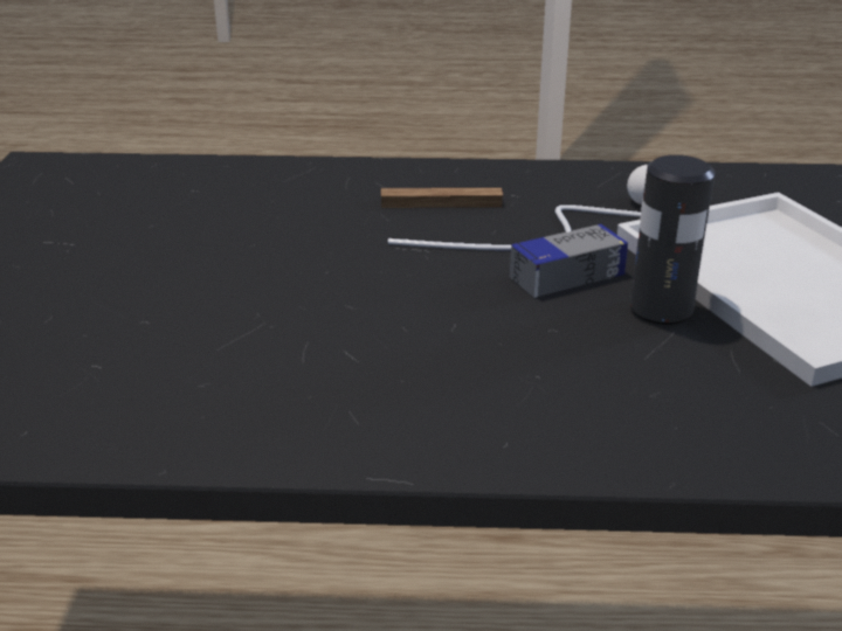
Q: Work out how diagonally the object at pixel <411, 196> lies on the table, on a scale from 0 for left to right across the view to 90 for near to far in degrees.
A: 1
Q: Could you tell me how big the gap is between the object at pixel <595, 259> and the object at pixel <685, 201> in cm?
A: 4
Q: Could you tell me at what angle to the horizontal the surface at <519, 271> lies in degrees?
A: 90
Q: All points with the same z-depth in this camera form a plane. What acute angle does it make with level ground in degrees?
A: 60
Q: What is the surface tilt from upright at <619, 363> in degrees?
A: 90
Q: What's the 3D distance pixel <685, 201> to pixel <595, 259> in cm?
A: 13
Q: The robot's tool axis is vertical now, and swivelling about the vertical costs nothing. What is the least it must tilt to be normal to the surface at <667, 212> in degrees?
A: 90
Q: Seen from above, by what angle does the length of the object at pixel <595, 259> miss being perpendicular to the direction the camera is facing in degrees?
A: 26
